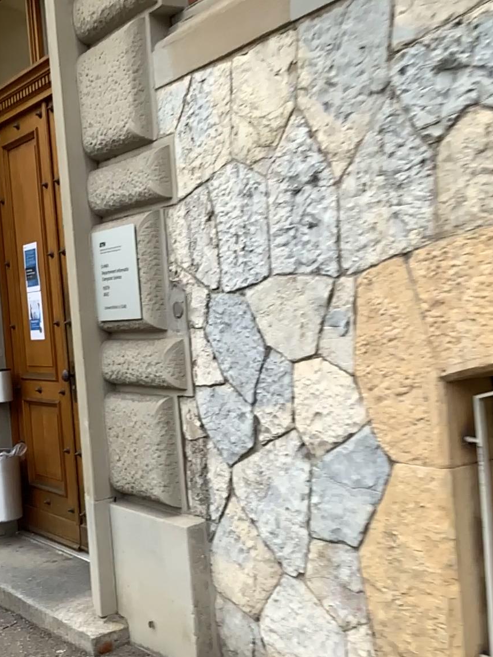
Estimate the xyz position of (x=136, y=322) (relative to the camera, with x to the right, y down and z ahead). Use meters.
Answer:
(-0.48, -0.03, 3.94)

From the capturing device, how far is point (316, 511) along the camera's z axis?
3106mm

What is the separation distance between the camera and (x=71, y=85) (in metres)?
3.95

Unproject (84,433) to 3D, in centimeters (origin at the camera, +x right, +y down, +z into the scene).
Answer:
(-75, 49, 419)

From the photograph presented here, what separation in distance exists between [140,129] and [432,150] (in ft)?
5.23

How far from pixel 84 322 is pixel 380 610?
6.10 ft

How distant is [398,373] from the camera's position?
9.01ft

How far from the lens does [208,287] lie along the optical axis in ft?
11.6

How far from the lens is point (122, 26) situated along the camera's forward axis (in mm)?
3856

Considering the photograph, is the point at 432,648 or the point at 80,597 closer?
the point at 432,648

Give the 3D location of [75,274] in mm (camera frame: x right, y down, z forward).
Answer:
(-752, -236, 4011)

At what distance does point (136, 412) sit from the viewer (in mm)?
3982

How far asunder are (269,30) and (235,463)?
158 cm

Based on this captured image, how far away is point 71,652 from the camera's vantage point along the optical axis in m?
4.08

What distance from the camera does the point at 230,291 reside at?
3421 mm

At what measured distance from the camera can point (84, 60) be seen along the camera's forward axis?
13.0 ft

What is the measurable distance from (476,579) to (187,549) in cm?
134

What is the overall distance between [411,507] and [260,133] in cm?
137

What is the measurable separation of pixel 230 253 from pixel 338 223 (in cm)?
60
